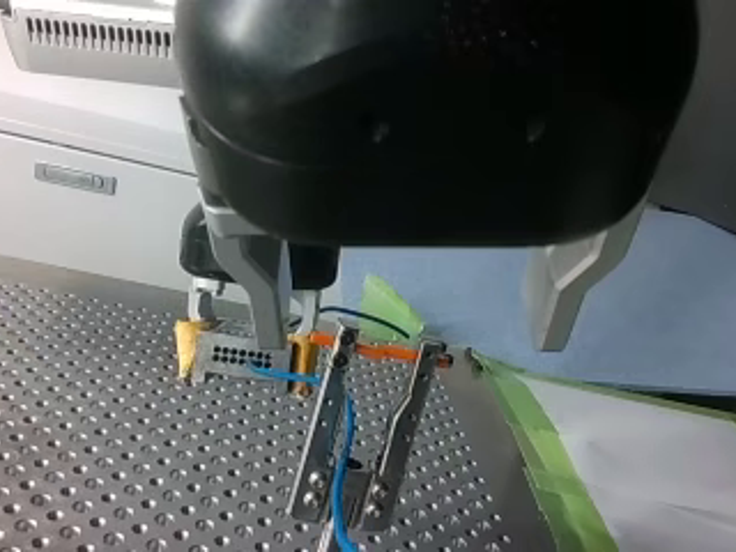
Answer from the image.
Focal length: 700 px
(1) Tell me if the two-armed metal clip post at (x=401, y=440) is nearer to the camera than 0.086 m. Write 1 for yes and 0 for no.
Solution: 0
(2) Need depth of the spot at pixel (x=97, y=175) from the camera. Report lengths in meters.
Solution: 1.070
(3) Please identify which of the spot at pixel (x=606, y=445) and the connector at (x=231, y=353) is nearest the camera.
Solution: connector at (x=231, y=353)
(4) how far away is the spot at pixel (x=564, y=399) from the camera in this shot
Report lengths in meters.
Solution: 0.657
(5) Tell me which of the spot at pixel (x=249, y=419) and the spot at pixel (x=672, y=477) sits nearer to the lens.
Solution: spot at pixel (x=249, y=419)
